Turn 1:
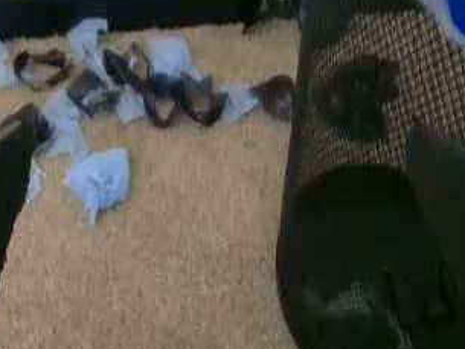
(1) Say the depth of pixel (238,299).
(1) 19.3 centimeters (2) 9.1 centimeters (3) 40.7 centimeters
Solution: 3
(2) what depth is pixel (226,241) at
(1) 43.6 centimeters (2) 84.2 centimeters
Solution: 1
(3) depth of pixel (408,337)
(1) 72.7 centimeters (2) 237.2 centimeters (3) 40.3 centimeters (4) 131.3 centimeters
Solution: 3
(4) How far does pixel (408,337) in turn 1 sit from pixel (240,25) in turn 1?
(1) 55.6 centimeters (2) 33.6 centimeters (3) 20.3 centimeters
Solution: 2
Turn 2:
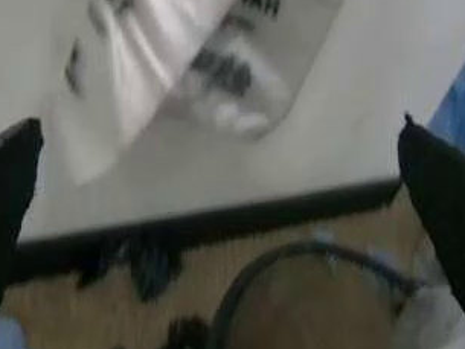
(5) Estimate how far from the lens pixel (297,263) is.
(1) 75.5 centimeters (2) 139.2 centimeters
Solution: 1
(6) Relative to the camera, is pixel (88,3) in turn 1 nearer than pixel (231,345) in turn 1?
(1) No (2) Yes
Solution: 1
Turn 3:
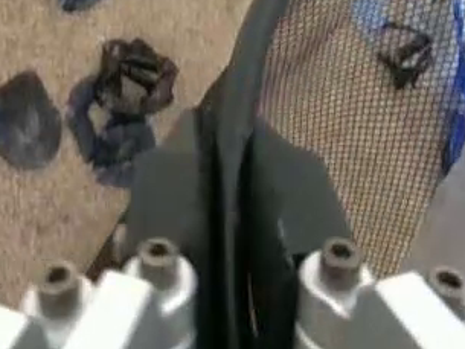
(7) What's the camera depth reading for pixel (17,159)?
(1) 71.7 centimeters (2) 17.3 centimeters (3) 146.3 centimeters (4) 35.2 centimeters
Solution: 4
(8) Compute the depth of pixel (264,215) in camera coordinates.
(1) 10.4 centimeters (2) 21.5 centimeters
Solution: 1
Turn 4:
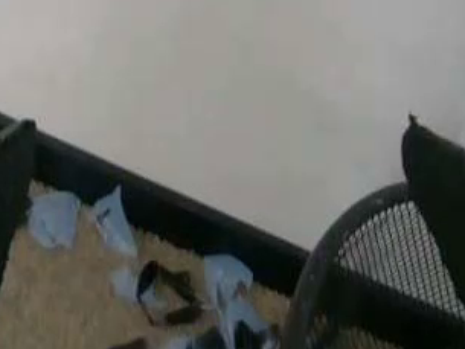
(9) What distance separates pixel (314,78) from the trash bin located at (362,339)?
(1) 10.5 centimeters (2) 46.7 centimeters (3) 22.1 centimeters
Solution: 3
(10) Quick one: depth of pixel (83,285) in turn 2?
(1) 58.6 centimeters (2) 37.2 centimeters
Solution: 1
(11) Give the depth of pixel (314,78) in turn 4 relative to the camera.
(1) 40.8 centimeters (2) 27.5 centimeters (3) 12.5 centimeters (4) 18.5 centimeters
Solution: 1
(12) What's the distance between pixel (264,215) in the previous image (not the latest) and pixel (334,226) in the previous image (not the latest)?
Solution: 1.4 centimeters
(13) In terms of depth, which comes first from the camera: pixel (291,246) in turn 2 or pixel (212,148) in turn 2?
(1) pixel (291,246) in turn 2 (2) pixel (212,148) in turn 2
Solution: 2
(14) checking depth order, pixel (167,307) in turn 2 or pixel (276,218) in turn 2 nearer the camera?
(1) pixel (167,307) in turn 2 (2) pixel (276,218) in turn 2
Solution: 1
